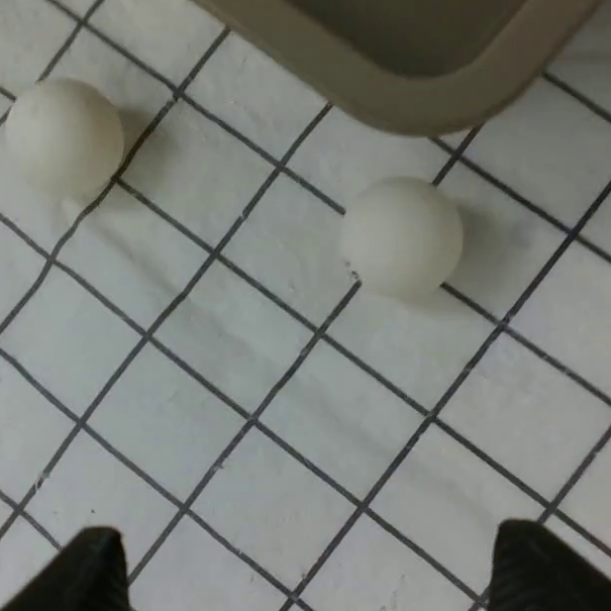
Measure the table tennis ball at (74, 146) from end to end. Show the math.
Real size ≈ 3.9 cm
Edges: (22, 94), (107, 179)
Size in pixels = sqrt((107 - 22)^2 + (179 - 94)^2) = 120 px
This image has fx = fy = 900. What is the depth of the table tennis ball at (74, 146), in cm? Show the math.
Depth = focal length * real size / size in pixels = 900 * 3.9 / 120 = 29.2 cm
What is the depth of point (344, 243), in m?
0.310
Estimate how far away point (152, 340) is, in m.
0.321
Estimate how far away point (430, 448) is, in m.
0.304
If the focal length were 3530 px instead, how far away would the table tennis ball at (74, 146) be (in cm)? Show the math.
Depth = focal length * real size / size in pixels = 3530 * 3.9 / 120 = 114.7 cm
